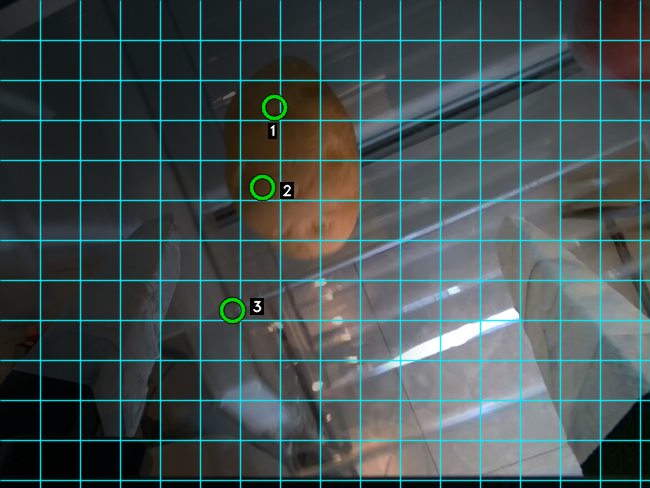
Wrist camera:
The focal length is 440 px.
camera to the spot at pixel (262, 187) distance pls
Approximately 18.7cm.
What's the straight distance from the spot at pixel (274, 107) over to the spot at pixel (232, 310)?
Approximately 9.5cm.
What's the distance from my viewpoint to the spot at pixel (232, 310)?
Approximately 20.6cm.
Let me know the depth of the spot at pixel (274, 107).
Approximately 18.3cm.
